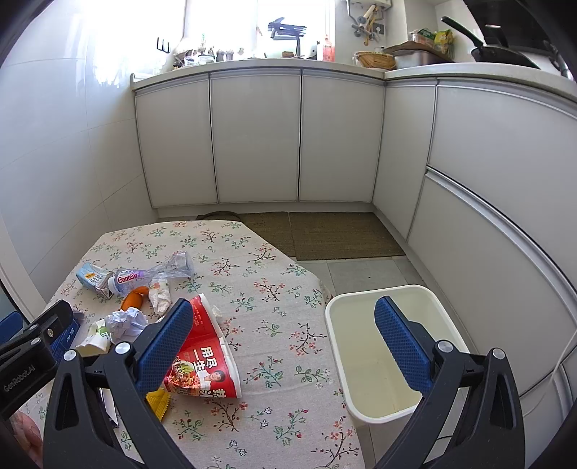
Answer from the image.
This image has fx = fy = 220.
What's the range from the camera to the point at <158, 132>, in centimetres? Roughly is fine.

around 85 cm

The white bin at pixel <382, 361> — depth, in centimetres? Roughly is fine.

around 39 cm

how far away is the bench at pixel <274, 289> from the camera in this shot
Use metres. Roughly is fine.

around 0.38 m

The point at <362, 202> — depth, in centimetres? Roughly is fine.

around 113 cm

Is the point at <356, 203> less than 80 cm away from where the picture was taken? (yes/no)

no

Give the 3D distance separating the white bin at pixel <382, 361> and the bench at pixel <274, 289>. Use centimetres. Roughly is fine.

around 28 cm

